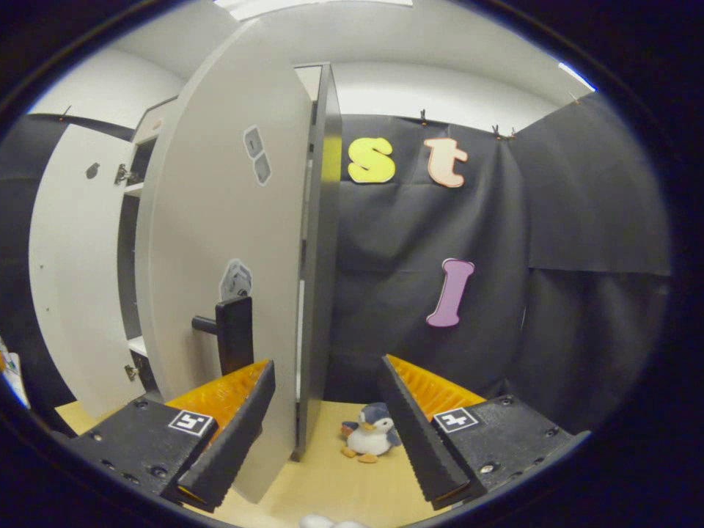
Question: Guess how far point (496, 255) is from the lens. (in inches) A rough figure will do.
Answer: 32 inches.

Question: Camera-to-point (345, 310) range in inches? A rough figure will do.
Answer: 33 inches.

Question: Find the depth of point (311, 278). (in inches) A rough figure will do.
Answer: 13 inches.

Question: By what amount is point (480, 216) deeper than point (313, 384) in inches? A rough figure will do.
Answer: 17 inches.

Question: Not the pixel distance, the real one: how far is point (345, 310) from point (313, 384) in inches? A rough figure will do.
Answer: 18 inches.

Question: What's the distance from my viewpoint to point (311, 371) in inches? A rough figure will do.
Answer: 14 inches.

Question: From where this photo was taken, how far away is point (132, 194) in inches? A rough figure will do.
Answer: 14 inches.

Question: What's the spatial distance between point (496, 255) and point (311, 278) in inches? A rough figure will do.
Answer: 31 inches.

